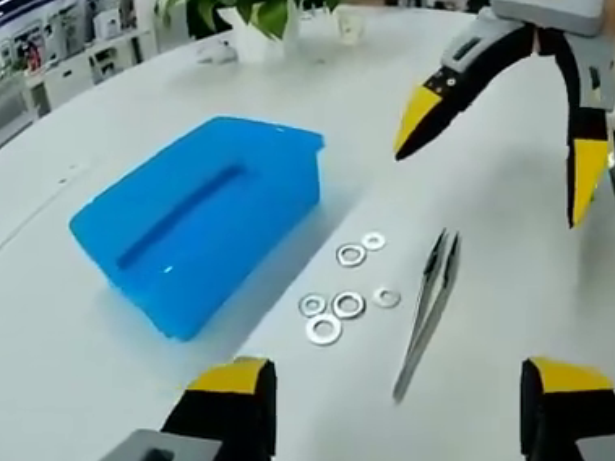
**Is the surface at [492, 49] nearer than 30cm to the camera or not? Reply YES or NO.**
YES

**At what distance from the camera does the surface at [422, 158] appear? Round it.**
30cm

**Check the photo: how much farther is the surface at [140, 4] than the surface at [438, 406]? Round it.**
218cm

**Give me the range from the camera to the surface at [119, 211]. Round it.**
24cm

**What's the distance to the surface at [614, 229] from the camera position? Round it.**
19cm

